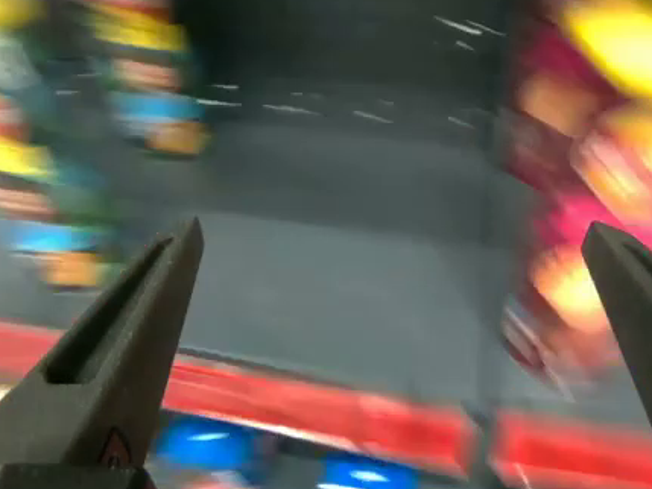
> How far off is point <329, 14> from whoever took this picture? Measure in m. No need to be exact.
0.44
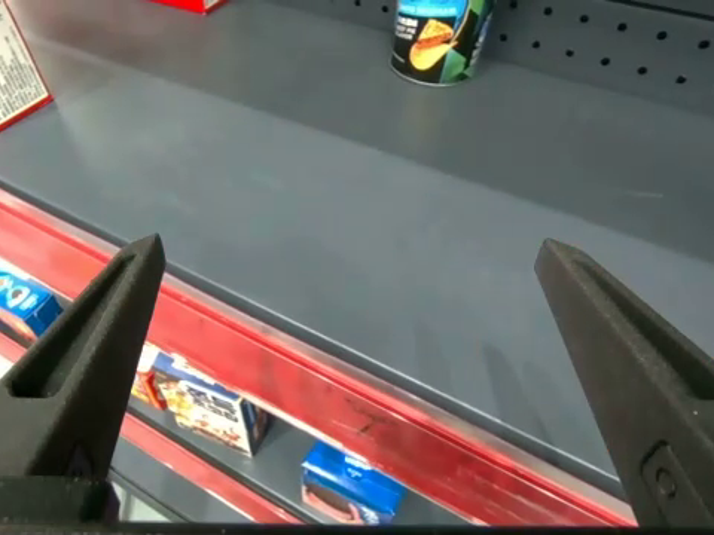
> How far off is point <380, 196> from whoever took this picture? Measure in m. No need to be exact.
0.30
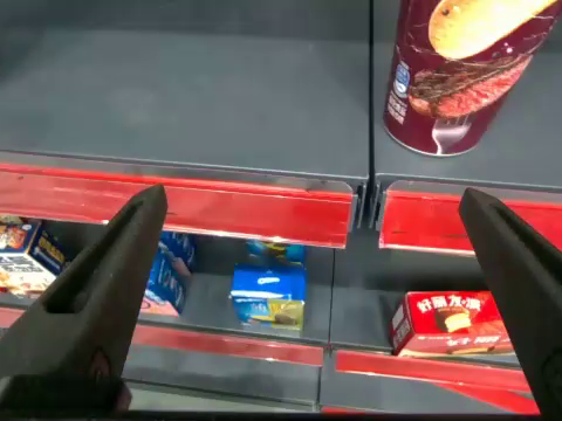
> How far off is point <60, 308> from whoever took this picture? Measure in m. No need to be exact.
0.08
